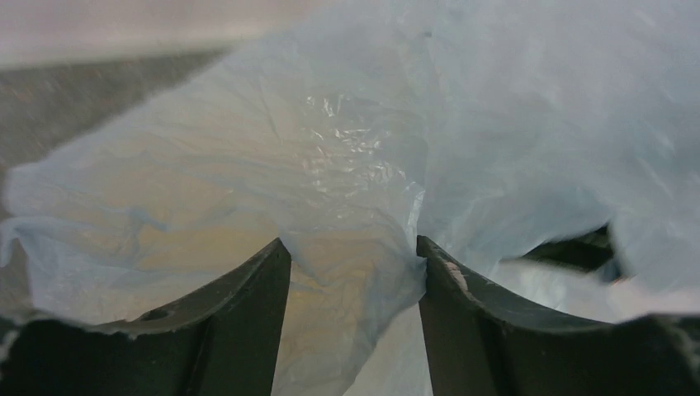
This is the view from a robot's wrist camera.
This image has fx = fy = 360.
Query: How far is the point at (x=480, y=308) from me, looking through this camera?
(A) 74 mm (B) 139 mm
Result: A
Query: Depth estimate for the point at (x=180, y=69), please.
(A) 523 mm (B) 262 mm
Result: A
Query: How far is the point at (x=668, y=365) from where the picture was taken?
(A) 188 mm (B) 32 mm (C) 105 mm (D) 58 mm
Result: B
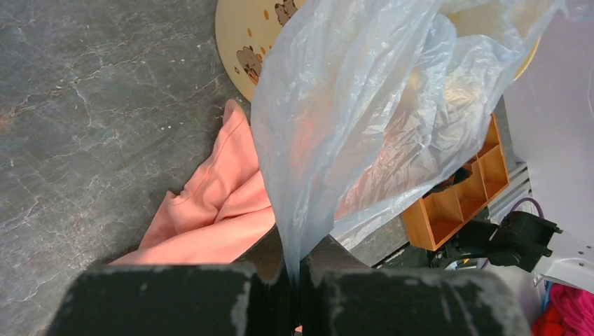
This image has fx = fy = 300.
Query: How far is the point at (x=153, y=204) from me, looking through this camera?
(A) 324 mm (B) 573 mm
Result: A
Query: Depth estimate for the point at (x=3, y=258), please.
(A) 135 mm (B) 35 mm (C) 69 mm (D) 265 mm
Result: D
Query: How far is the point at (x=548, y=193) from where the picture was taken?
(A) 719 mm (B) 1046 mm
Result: A
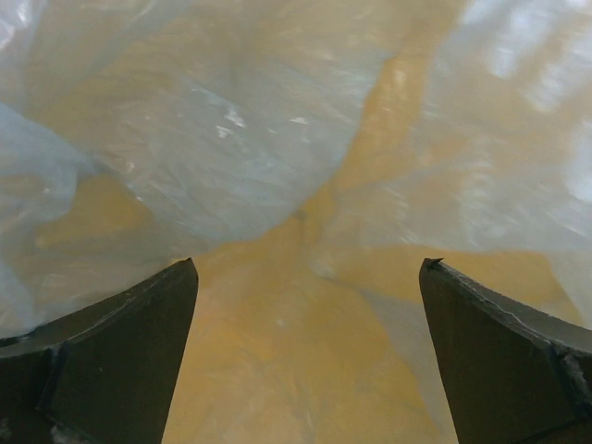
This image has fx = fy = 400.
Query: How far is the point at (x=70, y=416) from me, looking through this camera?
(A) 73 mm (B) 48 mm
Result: A
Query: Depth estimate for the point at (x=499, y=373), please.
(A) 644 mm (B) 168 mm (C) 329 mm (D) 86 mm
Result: D
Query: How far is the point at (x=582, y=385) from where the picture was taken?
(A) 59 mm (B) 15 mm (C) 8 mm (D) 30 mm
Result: A
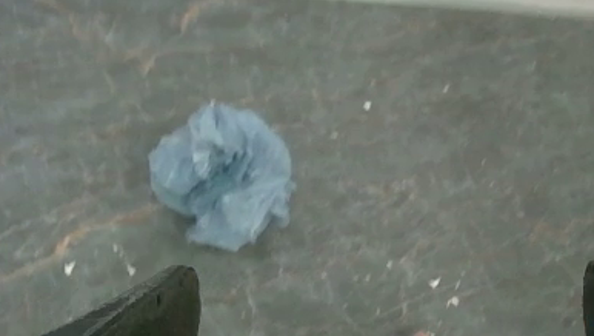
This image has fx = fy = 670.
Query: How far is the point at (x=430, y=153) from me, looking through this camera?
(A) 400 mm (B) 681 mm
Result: B
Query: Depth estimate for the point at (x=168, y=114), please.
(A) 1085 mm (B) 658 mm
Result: B
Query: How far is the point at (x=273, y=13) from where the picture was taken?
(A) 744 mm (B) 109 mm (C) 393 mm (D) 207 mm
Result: A
